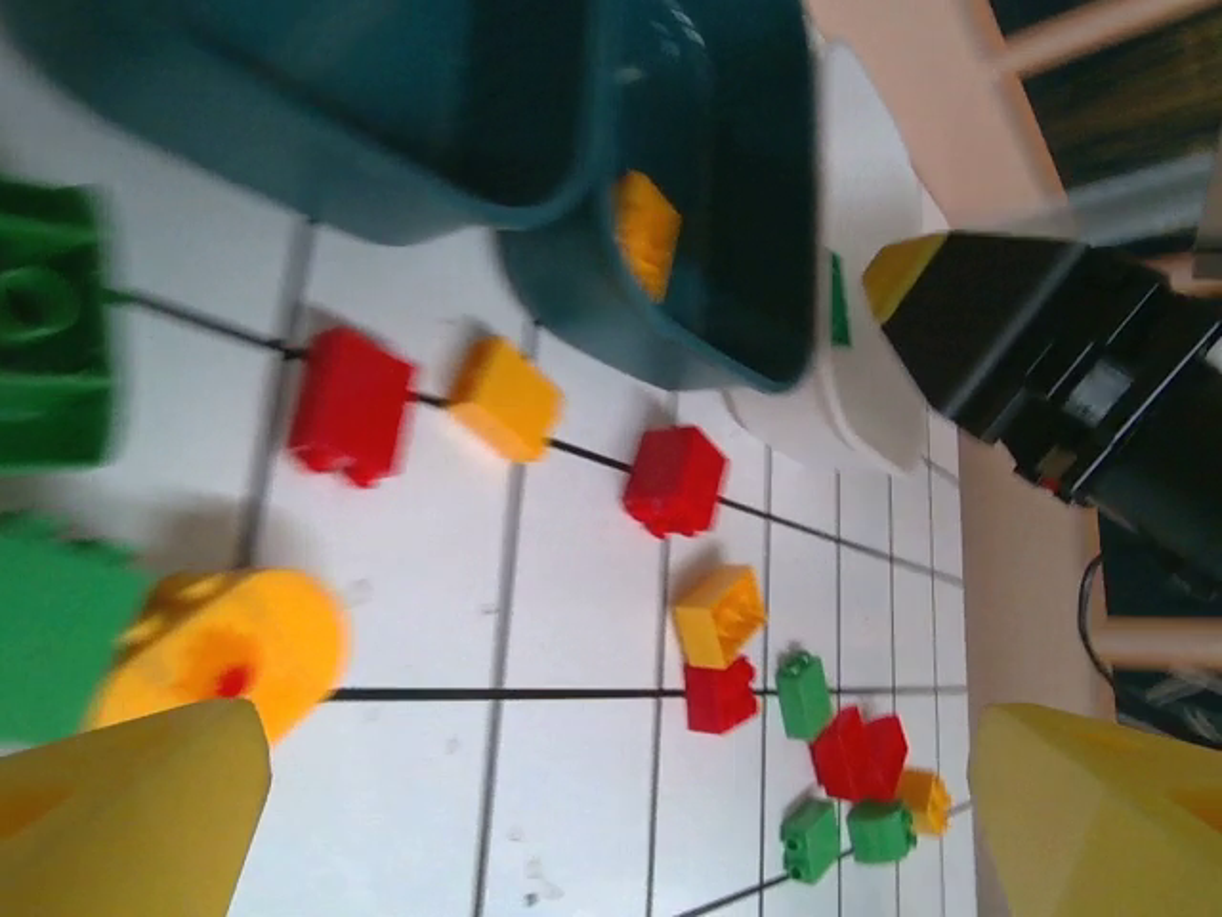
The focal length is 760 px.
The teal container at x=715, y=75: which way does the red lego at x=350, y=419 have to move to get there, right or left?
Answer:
Right.
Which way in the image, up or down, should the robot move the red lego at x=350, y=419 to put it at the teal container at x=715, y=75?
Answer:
Up.
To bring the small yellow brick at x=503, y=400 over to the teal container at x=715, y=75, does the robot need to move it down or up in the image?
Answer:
Up.
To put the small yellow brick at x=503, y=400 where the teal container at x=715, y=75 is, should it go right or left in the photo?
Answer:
Right.
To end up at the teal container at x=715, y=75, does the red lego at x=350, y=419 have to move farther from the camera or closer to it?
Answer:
Farther.
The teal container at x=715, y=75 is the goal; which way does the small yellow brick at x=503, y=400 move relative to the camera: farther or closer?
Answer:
Farther.
